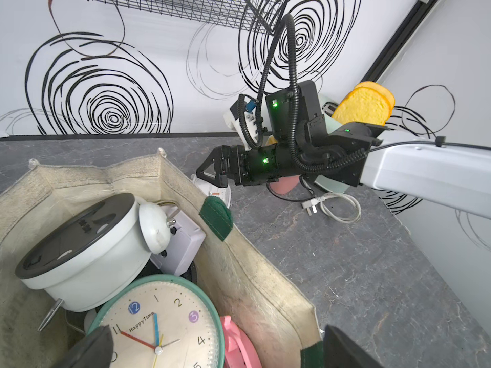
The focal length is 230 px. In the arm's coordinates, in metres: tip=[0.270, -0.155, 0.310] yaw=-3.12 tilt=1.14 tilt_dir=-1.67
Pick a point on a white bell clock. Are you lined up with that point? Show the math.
White bell clock: at (153, 224)
Spot straight below the gripper: (177, 364)
Error right in the image ≈ -0.039 m
Error up in the image ≈ 0.098 m
Image right, in the arm's axes = (cos(yaw), sin(yaw)) = (cos(-3.12), sin(-3.12)) = (-1.000, -0.022)
Image up, in the arm's axes = (-sin(yaw), cos(yaw)) = (0.022, -1.000)
Move = error right * image right + error up * image up = -0.039 * (-1.000, -0.022) + 0.098 * (0.022, -1.000) = (0.041, -0.097) m
New position = tip + move = (0.270, -0.155) + (0.041, -0.097) = (0.311, -0.252) m
Length of the move = sqrt(0.041^2 + (-0.097)^2) = 0.105 m
Lined up (within 0.02 m)? 0.105 >= 0.02, so no
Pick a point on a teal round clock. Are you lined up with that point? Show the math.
Teal round clock: at (161, 344)
Spot straight below the gripper: (177, 364)
Error right in the image ≈ -0.017 m
Error up in the image ≈ 0.015 m
Image right, in the arm's axes = (cos(yaw), sin(yaw)) = (cos(-3.12), sin(-3.12)) = (-1.000, -0.022)
Image up, in the arm's axes = (-sin(yaw), cos(yaw)) = (0.022, -1.000)
Move = error right * image right + error up * image up = -0.017 * (-1.000, -0.022) + 0.015 * (0.022, -1.000) = (0.017, -0.015) m
New position = tip + move = (0.270, -0.155) + (0.017, -0.015) = (0.287, -0.170) m
Length of the move = sqrt(0.017^2 + (-0.015)^2) = 0.023 m
Lined up (within 0.02 m)? 0.023 >= 0.02, so no
